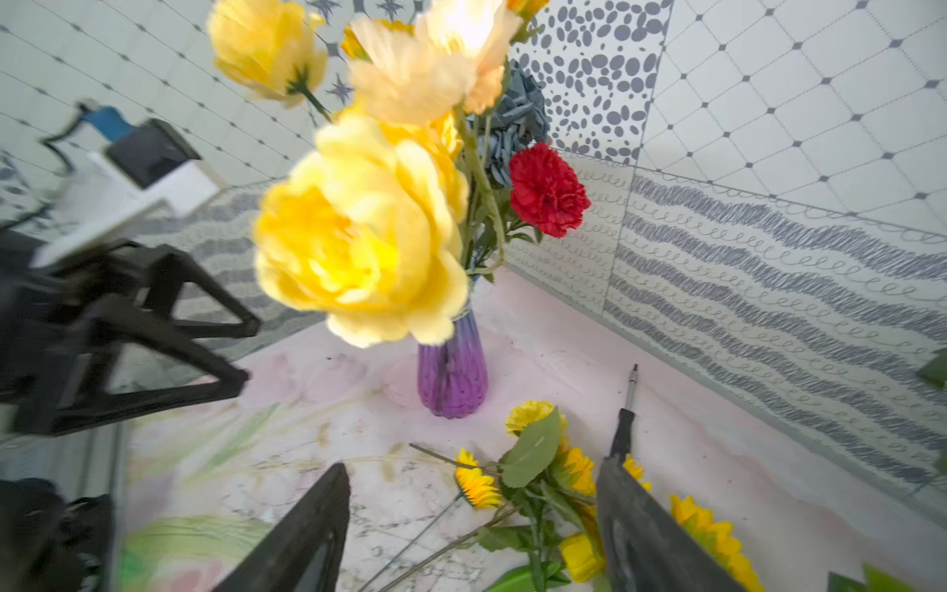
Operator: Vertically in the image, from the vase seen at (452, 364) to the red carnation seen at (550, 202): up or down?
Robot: Up.
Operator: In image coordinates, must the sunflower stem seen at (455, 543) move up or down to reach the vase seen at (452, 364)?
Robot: Up.
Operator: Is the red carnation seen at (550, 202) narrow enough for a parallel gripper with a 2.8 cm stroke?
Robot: No.
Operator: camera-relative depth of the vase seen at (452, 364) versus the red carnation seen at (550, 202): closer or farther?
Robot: Farther.
